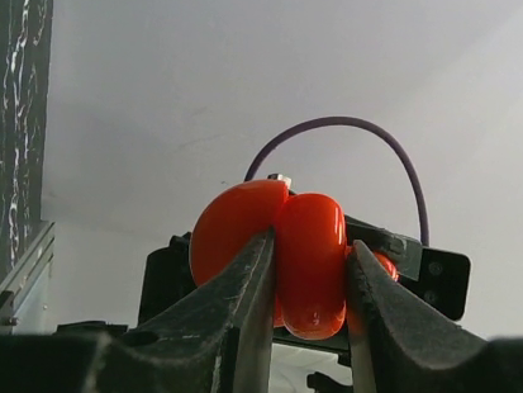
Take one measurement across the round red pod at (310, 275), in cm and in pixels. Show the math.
Actual size ~ 4.1 cm
Endpoints: (310, 194), (310, 339)
Size in the image = 339 - 194 = 145 px
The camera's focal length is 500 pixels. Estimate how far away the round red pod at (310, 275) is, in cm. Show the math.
Depth = focal length * actual size / size in the image = 500 * 4.1 / 145 = 14.1 cm
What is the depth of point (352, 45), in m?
0.753
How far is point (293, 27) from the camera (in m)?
0.730
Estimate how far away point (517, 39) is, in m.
0.803
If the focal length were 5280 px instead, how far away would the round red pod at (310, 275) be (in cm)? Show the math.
Depth = focal length * actual size / size in the image = 5280 * 4.1 / 145 = 149.3 cm
